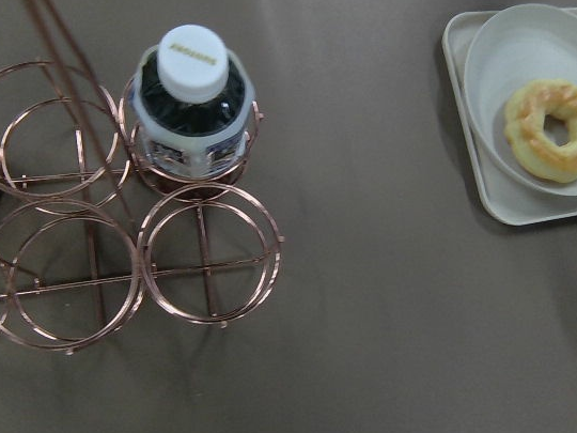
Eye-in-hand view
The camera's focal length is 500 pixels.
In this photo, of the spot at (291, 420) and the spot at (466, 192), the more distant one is the spot at (466, 192).
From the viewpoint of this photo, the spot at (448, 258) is 45.9 cm away.
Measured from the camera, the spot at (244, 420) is 39.8 cm away.
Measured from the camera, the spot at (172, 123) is 24.5 cm away.
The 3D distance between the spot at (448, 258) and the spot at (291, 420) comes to 20.2 cm.
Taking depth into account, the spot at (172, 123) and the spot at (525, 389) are 39.8 cm apart.
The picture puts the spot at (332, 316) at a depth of 42.8 cm.
